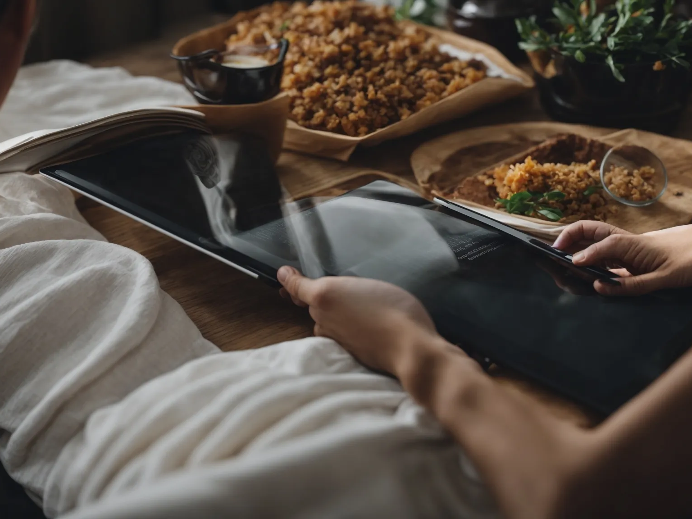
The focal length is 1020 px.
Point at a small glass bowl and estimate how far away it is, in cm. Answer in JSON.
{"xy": [232, 78], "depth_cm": 88.3}
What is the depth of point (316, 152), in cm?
92.9
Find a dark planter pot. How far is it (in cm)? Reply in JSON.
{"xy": [616, 96], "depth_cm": 94.0}
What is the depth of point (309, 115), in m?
0.943
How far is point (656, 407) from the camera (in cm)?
53.7
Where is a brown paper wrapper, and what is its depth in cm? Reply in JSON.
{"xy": [396, 129], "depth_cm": 92.8}
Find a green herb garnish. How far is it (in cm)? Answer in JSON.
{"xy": [534, 204], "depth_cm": 80.5}
